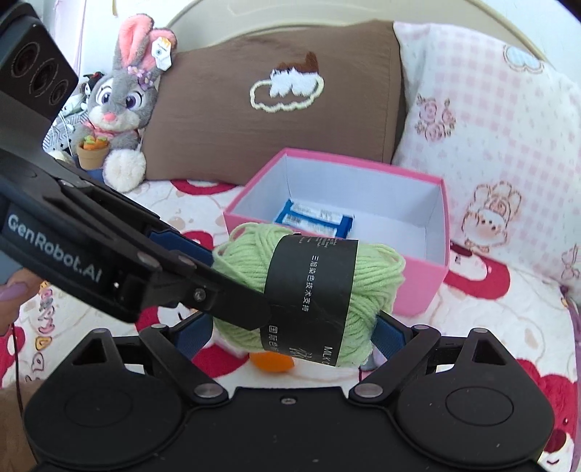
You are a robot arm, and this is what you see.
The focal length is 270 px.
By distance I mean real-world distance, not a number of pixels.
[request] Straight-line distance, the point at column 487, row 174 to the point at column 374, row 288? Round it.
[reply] 39 cm
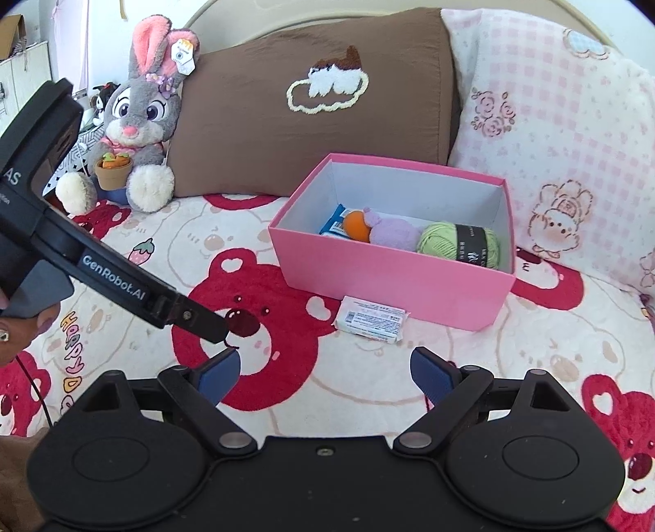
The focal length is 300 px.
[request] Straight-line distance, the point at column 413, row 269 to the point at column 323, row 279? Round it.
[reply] 12 cm
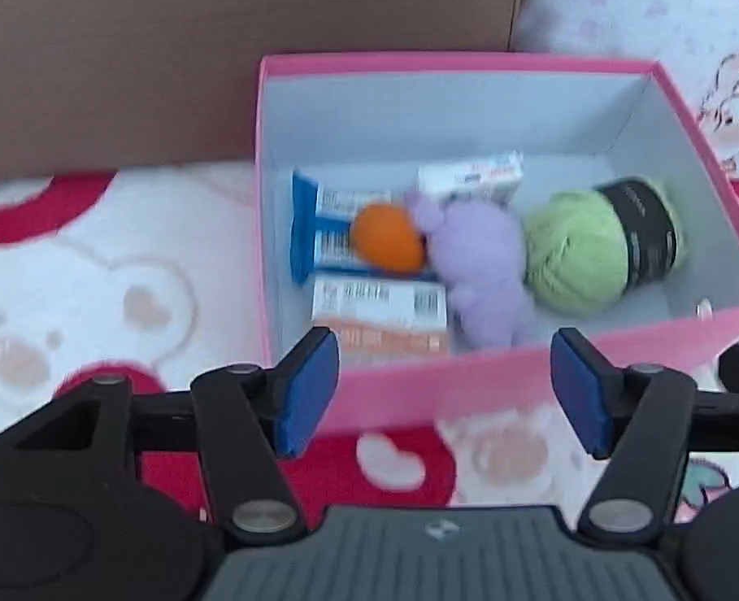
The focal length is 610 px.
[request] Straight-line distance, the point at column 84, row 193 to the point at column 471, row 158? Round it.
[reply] 30 cm
